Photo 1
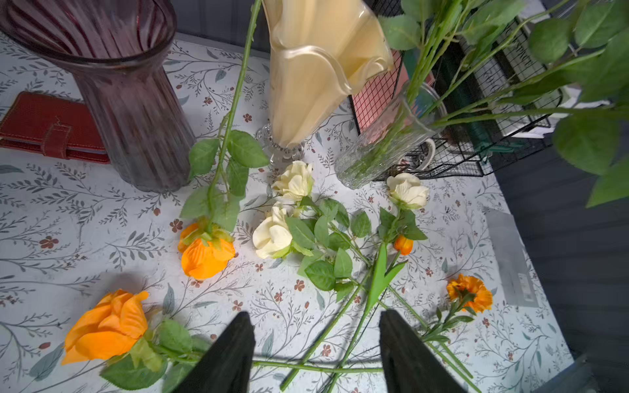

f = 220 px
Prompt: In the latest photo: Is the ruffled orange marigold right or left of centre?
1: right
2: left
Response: 1: right

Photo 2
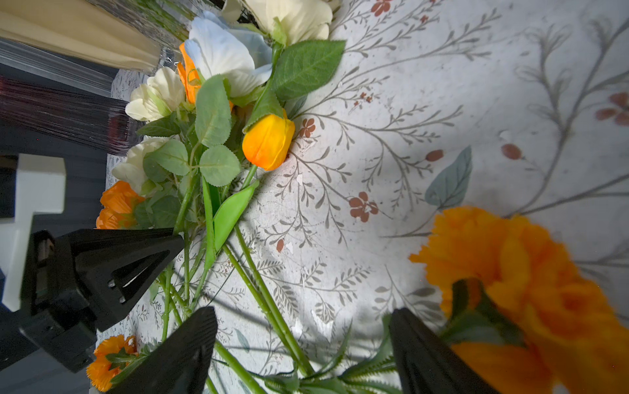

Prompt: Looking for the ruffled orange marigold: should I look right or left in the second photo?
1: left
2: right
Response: 1: left

